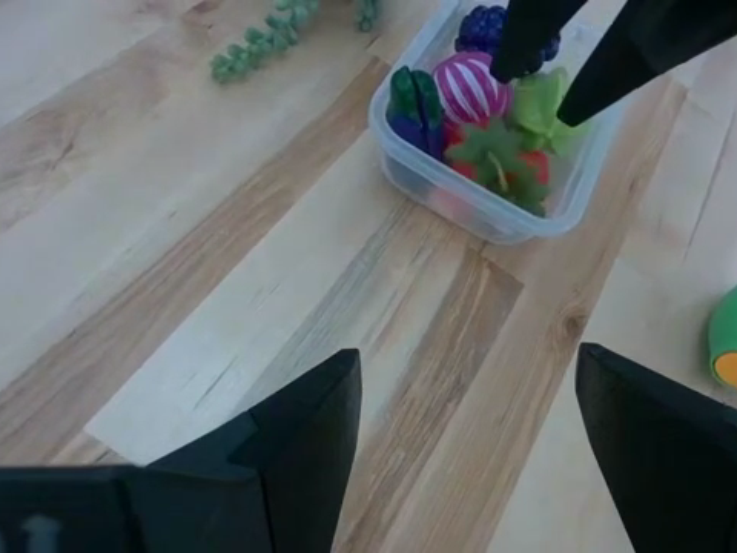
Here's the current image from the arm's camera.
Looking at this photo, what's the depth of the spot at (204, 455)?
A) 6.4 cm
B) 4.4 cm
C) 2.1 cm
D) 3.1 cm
A) 6.4 cm
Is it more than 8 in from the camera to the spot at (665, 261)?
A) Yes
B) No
A) Yes
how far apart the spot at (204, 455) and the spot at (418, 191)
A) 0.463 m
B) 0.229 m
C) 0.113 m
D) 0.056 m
B) 0.229 m
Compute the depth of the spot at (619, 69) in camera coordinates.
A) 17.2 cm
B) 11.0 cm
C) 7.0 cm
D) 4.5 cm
A) 17.2 cm
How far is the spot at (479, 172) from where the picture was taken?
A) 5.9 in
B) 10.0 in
B) 10.0 in
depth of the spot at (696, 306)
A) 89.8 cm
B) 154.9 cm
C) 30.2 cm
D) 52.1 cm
C) 30.2 cm
